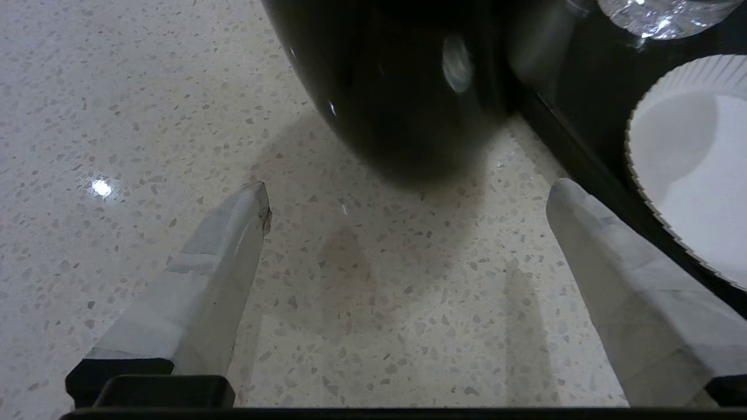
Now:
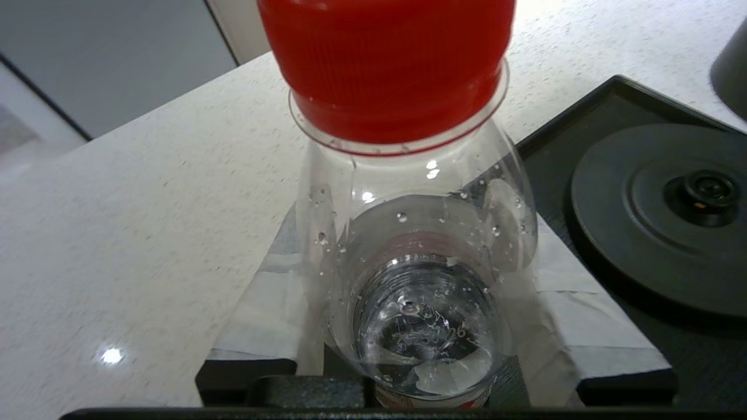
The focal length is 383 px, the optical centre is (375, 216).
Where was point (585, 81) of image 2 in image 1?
out of view
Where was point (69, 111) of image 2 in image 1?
out of view
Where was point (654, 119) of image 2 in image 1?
out of view
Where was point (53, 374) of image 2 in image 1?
out of view
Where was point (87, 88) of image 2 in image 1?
out of view
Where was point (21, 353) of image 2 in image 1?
out of view
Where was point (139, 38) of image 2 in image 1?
out of view
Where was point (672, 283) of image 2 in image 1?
out of view
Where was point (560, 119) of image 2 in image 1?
out of view
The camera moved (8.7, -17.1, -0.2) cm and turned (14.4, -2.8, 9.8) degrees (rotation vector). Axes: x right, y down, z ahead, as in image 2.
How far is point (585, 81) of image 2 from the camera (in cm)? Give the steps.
Match in image 1: out of view, so can't triangulate
Depth by eye ≈ 35.0 cm
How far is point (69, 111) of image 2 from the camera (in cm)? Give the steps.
Match in image 1: out of view, so can't triangulate
Depth by eye ≈ 136.9 cm
